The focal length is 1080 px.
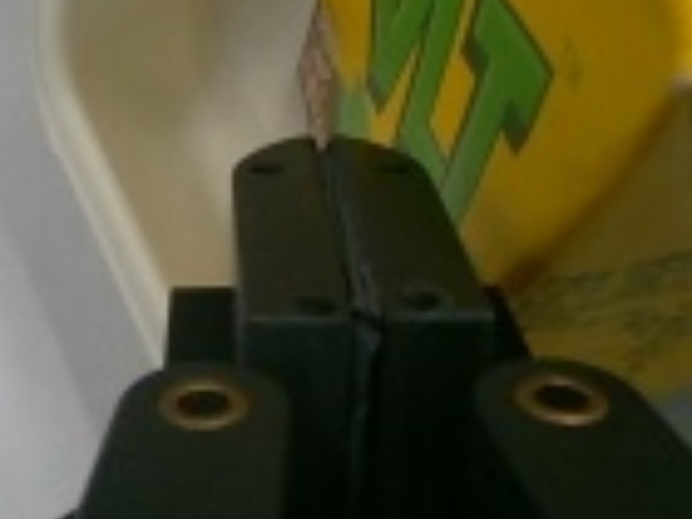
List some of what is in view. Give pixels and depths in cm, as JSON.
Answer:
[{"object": "white tray", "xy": [140, 56], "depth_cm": 15.3}]

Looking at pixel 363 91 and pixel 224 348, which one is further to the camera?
pixel 363 91

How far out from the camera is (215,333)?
8.5cm

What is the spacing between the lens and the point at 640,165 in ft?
0.248

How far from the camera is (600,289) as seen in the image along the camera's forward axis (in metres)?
0.085

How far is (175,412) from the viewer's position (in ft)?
0.228

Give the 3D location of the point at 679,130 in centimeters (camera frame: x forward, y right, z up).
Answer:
(6.9, 2.1, 0.8)

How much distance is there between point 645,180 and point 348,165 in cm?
2.7

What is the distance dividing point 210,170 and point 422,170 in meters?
0.079

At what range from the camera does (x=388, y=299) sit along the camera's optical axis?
78mm

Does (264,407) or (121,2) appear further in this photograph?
(121,2)

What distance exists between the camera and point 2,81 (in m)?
0.171

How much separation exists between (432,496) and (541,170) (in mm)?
24

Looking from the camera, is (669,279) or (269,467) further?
(669,279)

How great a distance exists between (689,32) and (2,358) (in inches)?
4.62

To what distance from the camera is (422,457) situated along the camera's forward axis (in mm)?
79

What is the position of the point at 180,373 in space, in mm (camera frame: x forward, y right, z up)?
(73, -11, -8)

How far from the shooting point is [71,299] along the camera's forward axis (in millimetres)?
161
